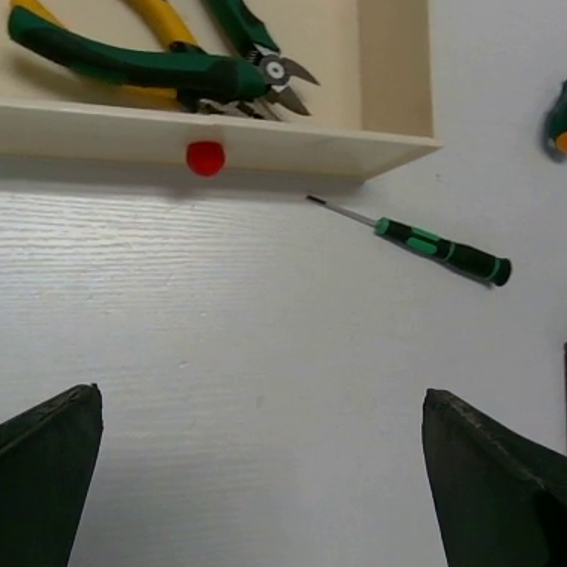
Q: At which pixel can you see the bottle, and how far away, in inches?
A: This image doesn't seem to have a bottle in it.
Q: Does the photo show a cream rectangular tray? (Y/N)
A: Y
